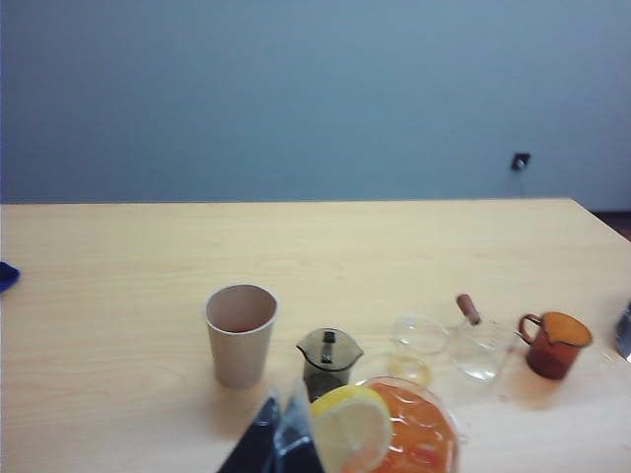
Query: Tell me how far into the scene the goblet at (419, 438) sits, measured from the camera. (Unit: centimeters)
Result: Looks like 24.3 cm.
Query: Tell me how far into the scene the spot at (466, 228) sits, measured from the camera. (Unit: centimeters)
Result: Looks like 83.8 cm.
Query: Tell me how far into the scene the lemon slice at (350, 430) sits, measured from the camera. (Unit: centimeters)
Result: Looks like 21.7 cm.
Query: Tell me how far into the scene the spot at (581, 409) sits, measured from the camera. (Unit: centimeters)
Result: Looks like 51.4 cm.
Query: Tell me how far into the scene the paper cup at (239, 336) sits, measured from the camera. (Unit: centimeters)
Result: Looks like 42.3 cm.
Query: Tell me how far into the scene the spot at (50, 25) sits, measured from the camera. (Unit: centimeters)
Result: Looks like 149.3 cm.
